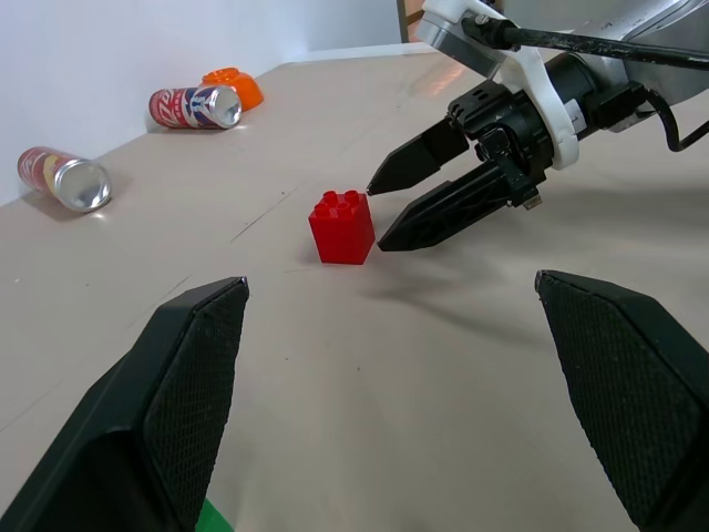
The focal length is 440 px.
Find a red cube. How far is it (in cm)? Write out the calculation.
Location: (341, 228)
Edges: (340, 192), (343, 264)
Apparent span = √((343 − 340)² + (264 − 192)²) = 72 px
Physical span ≈ 4.7 cm
Depth = focal length × physical span ÷ apparent span = 440 × 4.7 ÷ 72 = 28.7 cm
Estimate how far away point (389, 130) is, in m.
0.476
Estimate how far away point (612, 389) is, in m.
0.073
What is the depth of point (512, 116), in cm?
21.7
